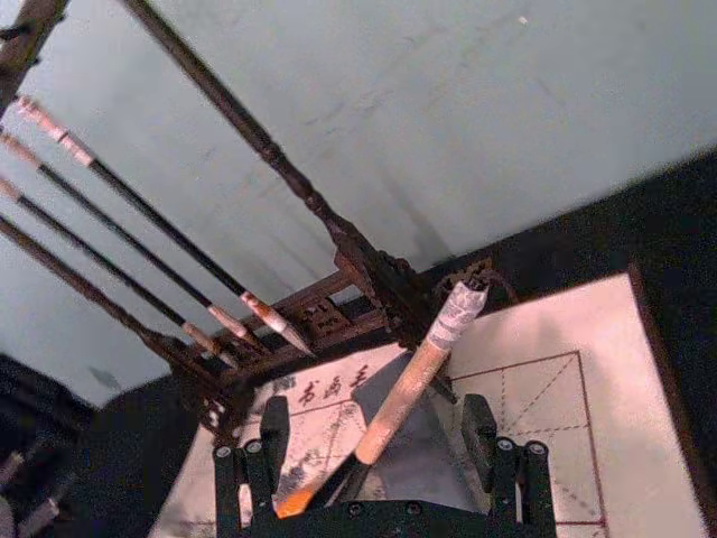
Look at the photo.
Operator: Given the spot at (452, 240) and the spot at (672, 83), return the one farther from the camera.
[A] the spot at (452, 240)
[B] the spot at (672, 83)
Robot: A
Operator: Tell me the distance from the viewpoint to the brush at (409, 382).
[A] 209 mm
[B] 148 mm
[C] 294 mm
Robot: A
Operator: The brush at (409, 382) to the spot at (303, 465), how far?
[A] 101 mm
[B] 211 mm
Robot: B
Operator: how far is the spot at (280, 349) from the spot at (22, 219) in real life
[A] 411 mm
[B] 1339 mm
[C] 228 mm
[D] 742 mm
Robot: A
Operator: What's the depth to the spot at (156, 438)?
[A] 382 mm
[B] 1622 mm
[C] 1002 mm
[D] 618 mm
Robot: D
Operator: For this image, determine the depth of the spot at (374, 35).
[A] 512 mm
[B] 315 mm
Robot: B
